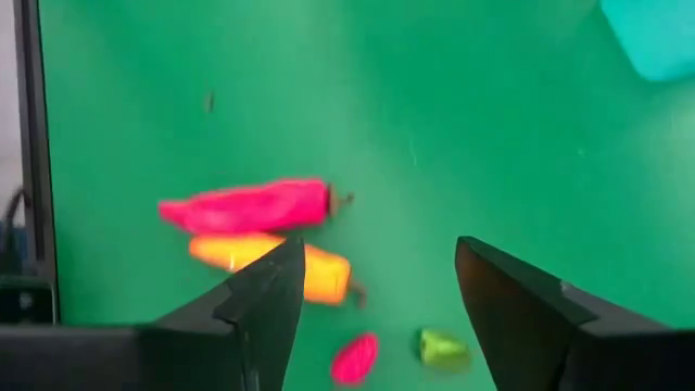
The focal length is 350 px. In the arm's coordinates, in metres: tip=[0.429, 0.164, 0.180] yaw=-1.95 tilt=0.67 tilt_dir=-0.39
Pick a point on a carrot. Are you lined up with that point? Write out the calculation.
Carrot: at (326, 276)
Where the gripper would land if lowered straight down: (356, 287)
Offset right in the image ~ -0.024 m
Offset up in the image ~ 0.006 m
Image right, in the arm's axes = (cos(yaw), sin(yaw)) = (cos(-1.95), sin(-1.95)) = (-0.370, -0.929)
Image up, in the arm's axes = (-sin(yaw), cos(yaw)) = (0.929, -0.370)
Move = offset right * image right + offset up * image up = -0.024 * (-0.370, -0.929) + 0.006 * (0.929, -0.370) = (0.014, 0.020) m
Target = tip + move = (0.429, 0.164) + (0.014, 0.020) = (0.443, 0.184) m
Length of the move = sqrt(0.014**2 + 0.020**2) = 0.024 m
Lined up (within 0.02 m)? 0.024 >= 0.02, so no
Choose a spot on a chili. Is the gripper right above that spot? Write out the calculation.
Chili: at (250, 206)
Where the gripper would land if lowered straight down: (356, 287)
Offset right in the image ~ -0.081 m
Offset up in the image ~ 0.056 m
Image right, in the arm's axes = (cos(yaw), sin(yaw)) = (cos(-1.95), sin(-1.95)) = (-0.370, -0.929)
Image up, in the arm's axes = (-sin(yaw), cos(yaw)) = (0.929, -0.370)
Move = offset right * image right + offset up * image up = -0.081 * (-0.370, -0.929) + 0.056 * (0.929, -0.370) = (0.082, 0.055) m
Target = tip + move = (0.429, 0.164) + (0.082, 0.055) = (0.511, 0.219) m
Length of the move = sqrt(0.082**2 + 0.055**2) = 0.099 m
Lined up (within 0.02 m)? 0.099 >= 0.02, so no
